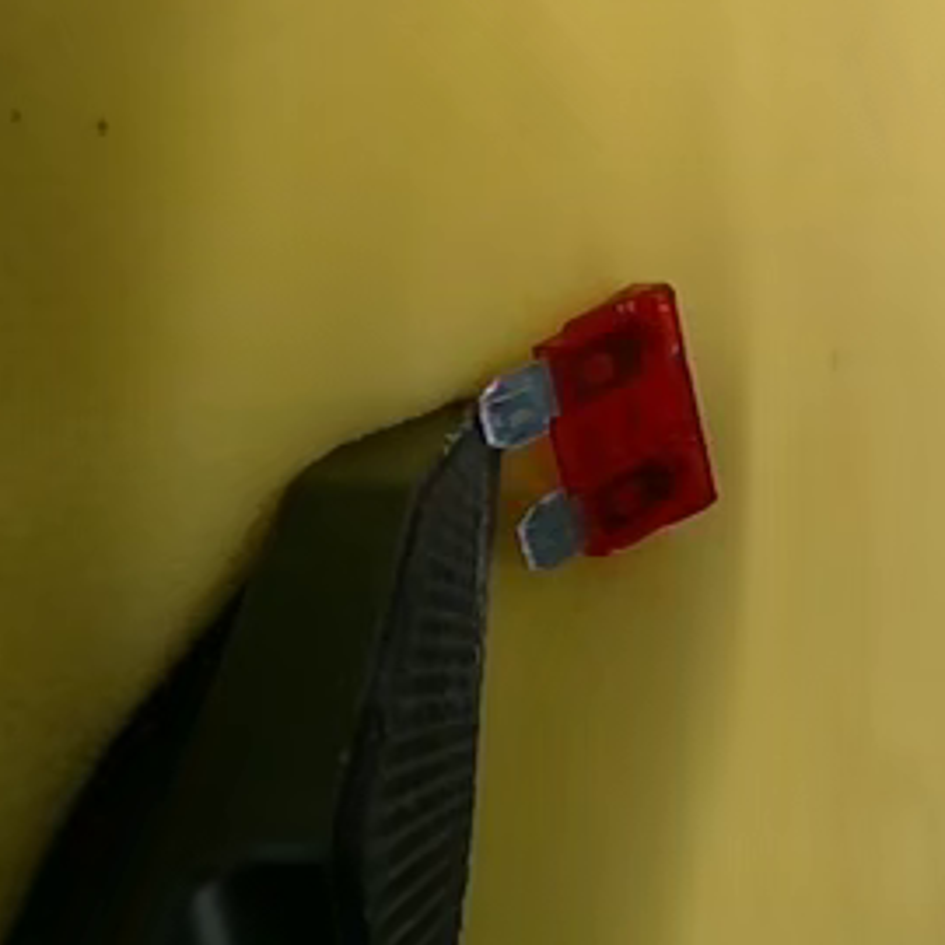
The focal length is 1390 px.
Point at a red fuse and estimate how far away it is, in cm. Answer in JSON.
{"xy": [607, 386], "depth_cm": 9.8}
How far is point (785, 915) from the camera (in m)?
0.13
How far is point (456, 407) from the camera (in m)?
0.09
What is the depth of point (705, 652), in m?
0.12
